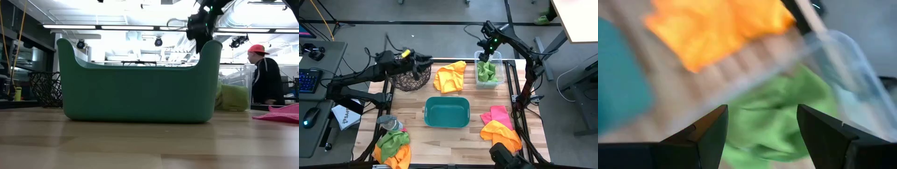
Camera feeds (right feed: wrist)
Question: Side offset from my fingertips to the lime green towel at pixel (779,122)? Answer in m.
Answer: For the lime green towel at pixel (779,122): 0.036 m right.

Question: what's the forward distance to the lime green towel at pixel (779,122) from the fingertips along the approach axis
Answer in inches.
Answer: Close to 4.2 in.

